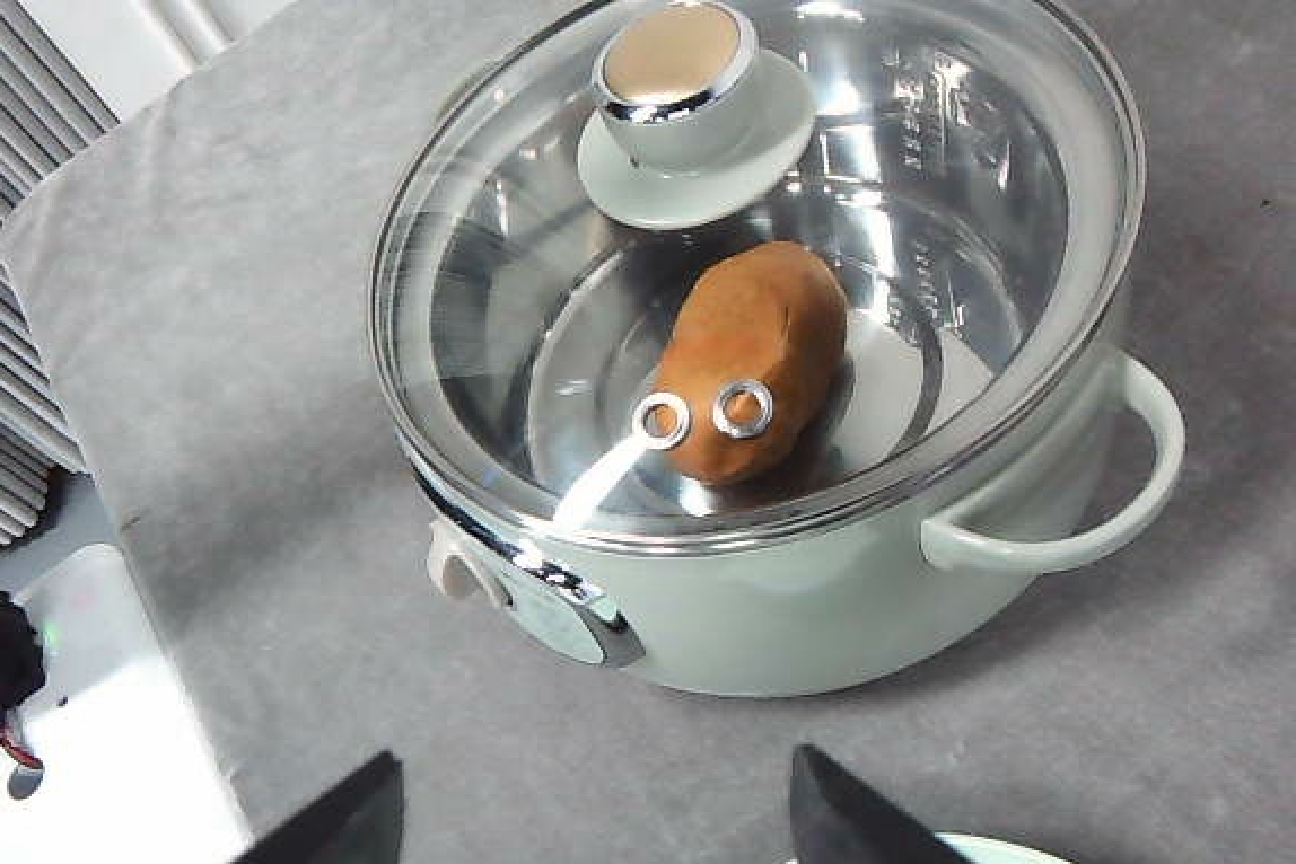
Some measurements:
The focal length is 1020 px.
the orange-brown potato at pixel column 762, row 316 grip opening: 5.7cm.
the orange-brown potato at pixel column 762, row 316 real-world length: 8.9cm.
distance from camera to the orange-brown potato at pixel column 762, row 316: 34.1cm.
